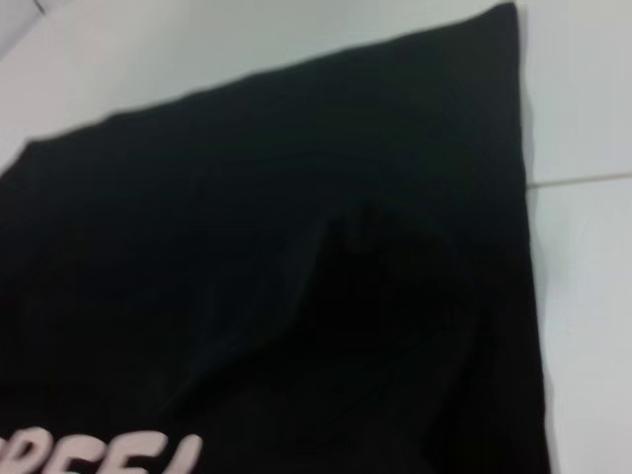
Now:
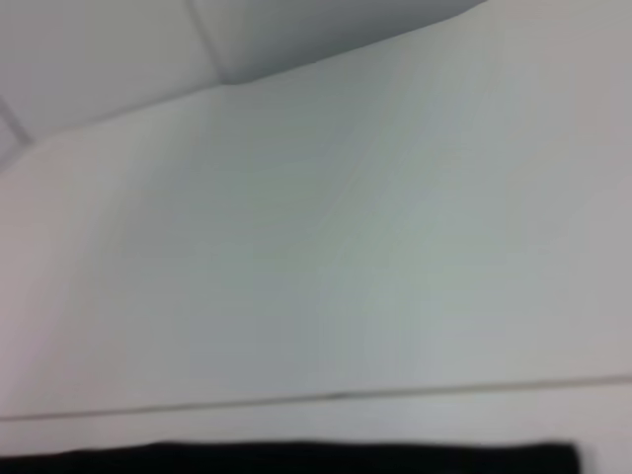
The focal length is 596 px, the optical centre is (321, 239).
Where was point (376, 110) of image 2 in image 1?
out of view
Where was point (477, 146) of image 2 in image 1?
out of view
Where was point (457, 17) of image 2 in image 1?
out of view
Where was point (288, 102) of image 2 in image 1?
out of view
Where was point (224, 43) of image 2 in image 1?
out of view
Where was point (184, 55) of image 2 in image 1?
out of view
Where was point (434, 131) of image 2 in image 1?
out of view
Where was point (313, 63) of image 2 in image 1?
out of view
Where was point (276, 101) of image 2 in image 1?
out of view
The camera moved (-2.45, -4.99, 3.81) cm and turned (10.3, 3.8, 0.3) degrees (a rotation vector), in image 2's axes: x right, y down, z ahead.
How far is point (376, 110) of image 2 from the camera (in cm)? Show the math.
Match in image 1: out of view, so can't triangulate
Depth ≈ 63.9 cm
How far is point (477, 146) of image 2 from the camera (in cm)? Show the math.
Match in image 1: out of view, so can't triangulate
Depth ≈ 51.9 cm
